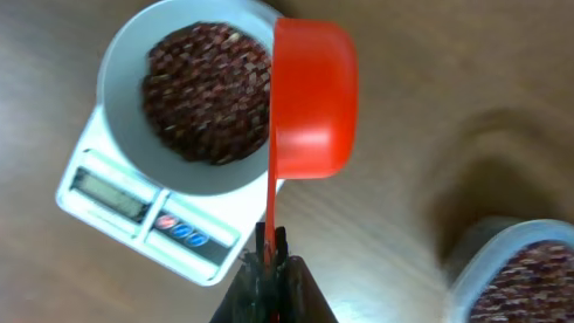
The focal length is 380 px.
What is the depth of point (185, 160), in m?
0.267
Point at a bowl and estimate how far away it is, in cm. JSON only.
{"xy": [194, 178], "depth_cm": 25.2}
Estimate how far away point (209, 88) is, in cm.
26.0
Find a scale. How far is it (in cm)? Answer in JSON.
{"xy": [188, 231], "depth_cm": 31.0}
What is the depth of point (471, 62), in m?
0.299
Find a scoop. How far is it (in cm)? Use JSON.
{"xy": [313, 64], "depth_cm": 11.3}
